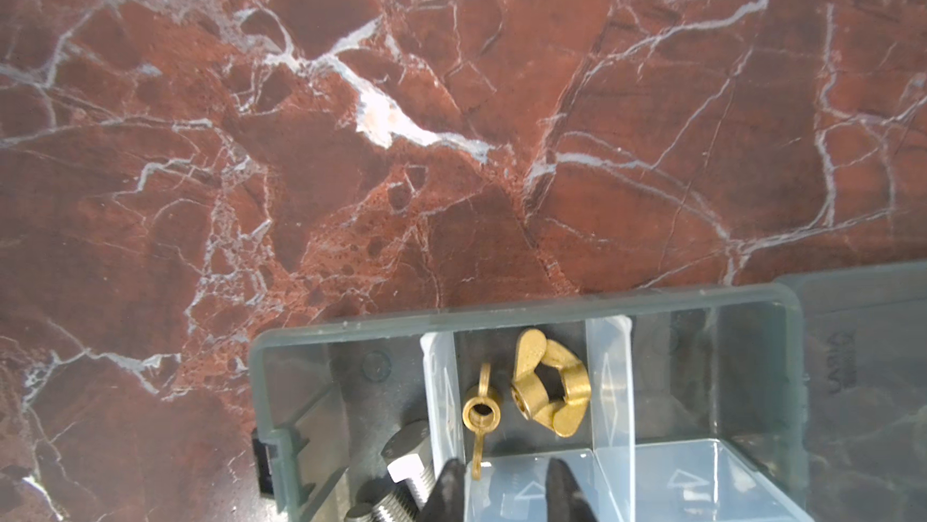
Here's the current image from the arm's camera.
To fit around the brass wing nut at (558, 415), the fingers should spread 4 cm.
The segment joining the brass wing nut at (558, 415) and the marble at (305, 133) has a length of 17 cm.
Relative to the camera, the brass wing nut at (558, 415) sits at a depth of 17 cm.
